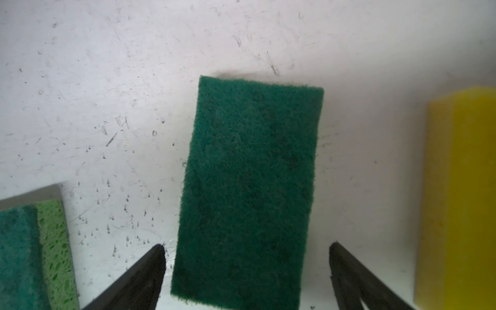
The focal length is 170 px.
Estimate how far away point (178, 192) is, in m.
0.12
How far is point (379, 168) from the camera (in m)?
0.11
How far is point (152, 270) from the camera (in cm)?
8.2
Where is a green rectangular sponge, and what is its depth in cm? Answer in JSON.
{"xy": [248, 188], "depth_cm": 9.2}
